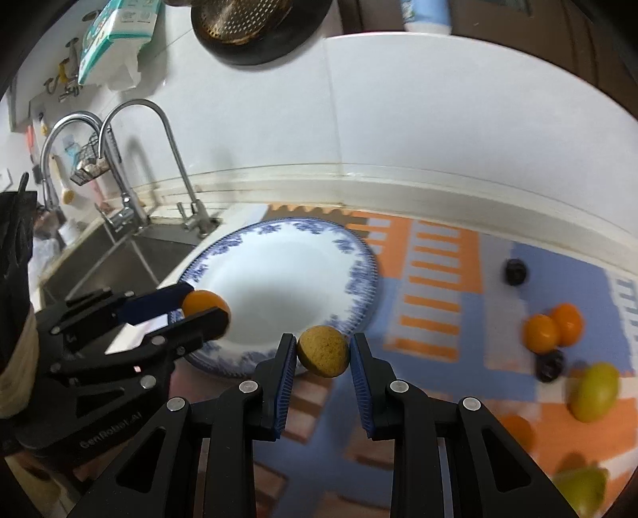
Between the point at [168, 230] and the point at [521, 317], the one that lies farther from the camera is the point at [168, 230].
Of the two, the point at [160, 165] and the point at [502, 122], the one nearest the camera is the point at [502, 122].
Depth-wise, of the point at [475, 373] and the point at [213, 266], the nearer is the point at [475, 373].
From the look of it, the point at [150, 216] is 48.9 cm from the camera.
The direct distance between the point at [475, 373] and the point at [168, 230] works out to 53.5 cm.
